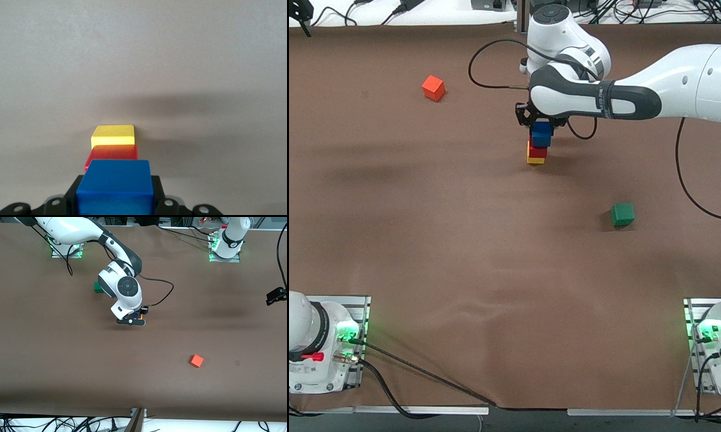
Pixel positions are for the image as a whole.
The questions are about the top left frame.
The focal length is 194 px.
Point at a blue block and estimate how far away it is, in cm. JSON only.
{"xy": [114, 200], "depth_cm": 12.3}
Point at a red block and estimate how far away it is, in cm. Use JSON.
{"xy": [113, 152], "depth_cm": 20.2}
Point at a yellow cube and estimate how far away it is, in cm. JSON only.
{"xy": [113, 134], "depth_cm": 22.8}
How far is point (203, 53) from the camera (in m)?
0.243
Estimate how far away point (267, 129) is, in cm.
26.9
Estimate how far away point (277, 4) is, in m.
0.229
